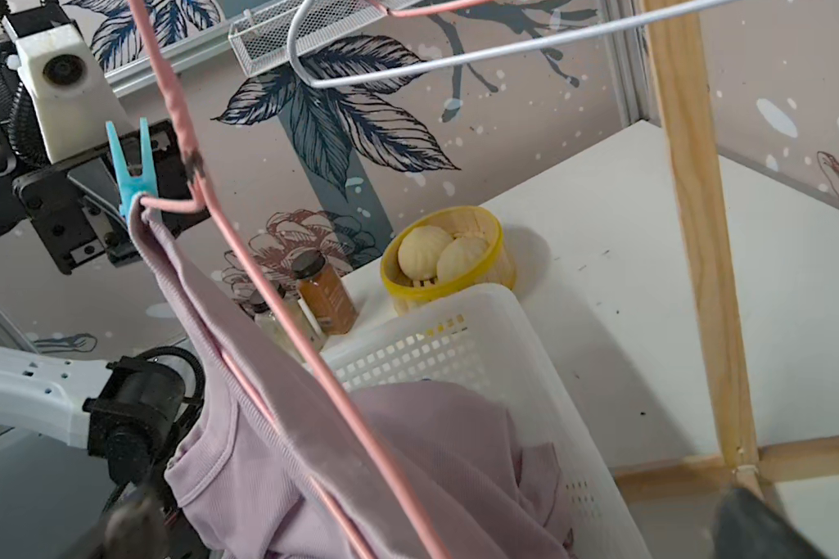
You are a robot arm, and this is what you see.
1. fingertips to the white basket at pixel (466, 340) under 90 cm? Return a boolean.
True
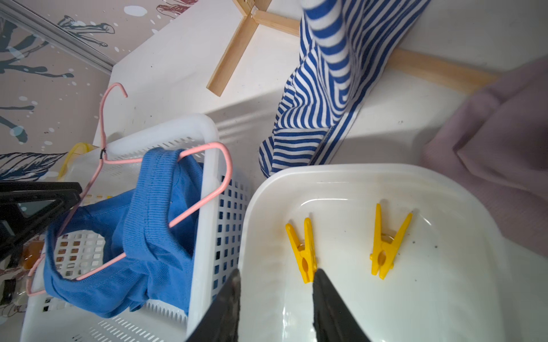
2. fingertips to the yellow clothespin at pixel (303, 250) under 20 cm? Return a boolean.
True
